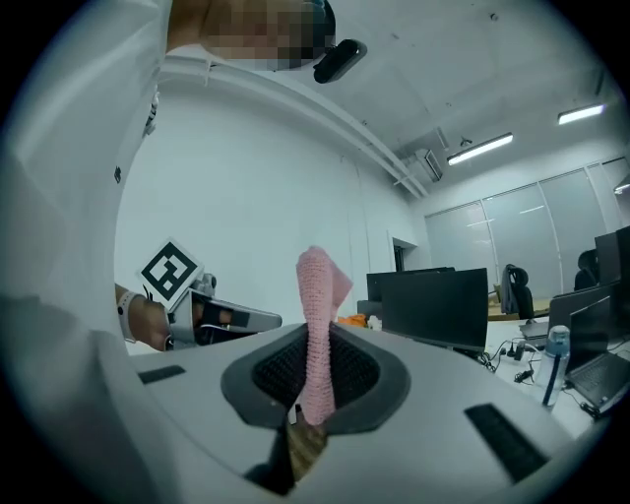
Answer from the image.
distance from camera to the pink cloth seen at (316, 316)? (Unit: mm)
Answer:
97 millimetres
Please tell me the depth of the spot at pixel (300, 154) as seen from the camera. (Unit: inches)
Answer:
61.1 inches
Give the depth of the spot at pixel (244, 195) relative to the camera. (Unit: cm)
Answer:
107.6 centimetres
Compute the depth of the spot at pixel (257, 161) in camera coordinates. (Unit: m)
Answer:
1.201 metres
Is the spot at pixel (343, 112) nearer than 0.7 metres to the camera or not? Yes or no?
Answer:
No
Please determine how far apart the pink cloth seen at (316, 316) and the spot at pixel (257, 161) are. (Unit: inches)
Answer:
59.5 inches
